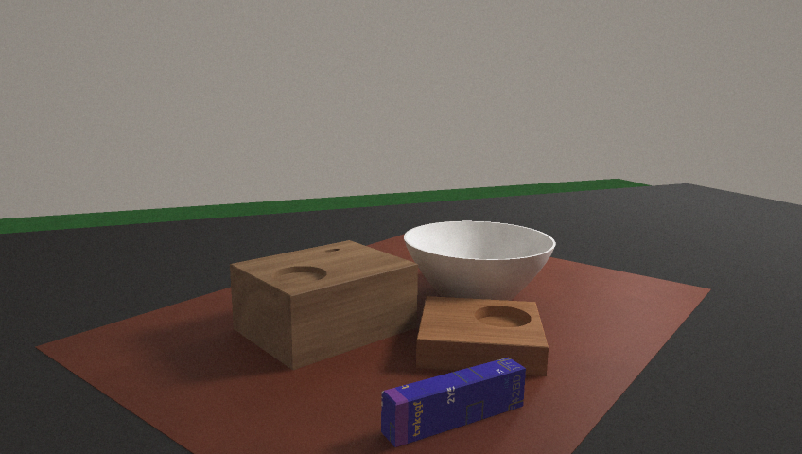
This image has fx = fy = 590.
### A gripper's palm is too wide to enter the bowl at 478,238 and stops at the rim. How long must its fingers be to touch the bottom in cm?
4 centimeters.

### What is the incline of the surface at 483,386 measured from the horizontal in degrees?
90°.

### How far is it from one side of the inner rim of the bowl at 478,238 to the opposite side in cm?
11 centimeters.

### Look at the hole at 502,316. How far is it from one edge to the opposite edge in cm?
4 centimeters.

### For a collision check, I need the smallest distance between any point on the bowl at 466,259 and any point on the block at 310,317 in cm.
2 centimeters.

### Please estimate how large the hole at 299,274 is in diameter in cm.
3 centimeters.

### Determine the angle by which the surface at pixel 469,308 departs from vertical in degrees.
89°.

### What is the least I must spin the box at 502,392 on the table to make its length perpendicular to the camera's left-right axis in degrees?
61°.

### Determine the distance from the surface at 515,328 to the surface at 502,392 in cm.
7 centimeters.

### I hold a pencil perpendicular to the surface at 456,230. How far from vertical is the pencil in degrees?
67°.

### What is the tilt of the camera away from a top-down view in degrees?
76°.

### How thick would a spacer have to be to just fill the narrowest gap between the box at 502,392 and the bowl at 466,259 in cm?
10 centimeters.

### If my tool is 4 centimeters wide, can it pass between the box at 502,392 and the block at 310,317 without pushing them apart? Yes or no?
Yes.

